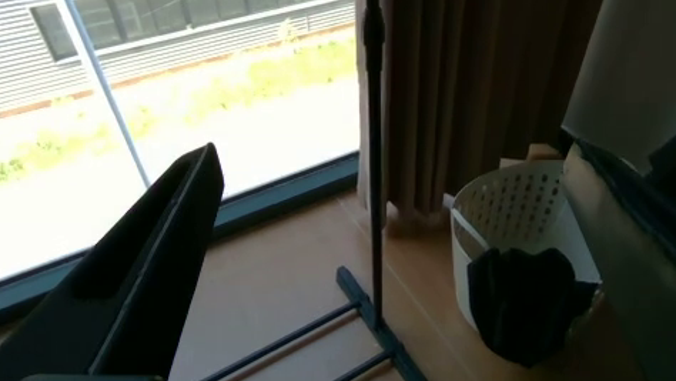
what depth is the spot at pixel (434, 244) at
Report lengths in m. roughly 1.421 meters
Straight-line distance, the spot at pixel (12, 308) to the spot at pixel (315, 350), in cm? roughly 79.5 centimeters
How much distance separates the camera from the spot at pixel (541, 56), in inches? roughly 55.4 inches
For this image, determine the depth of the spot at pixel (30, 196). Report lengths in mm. roughly 1223 millimeters
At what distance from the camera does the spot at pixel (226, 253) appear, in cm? roughly 141.3 centimeters
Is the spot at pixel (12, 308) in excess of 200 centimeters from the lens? no
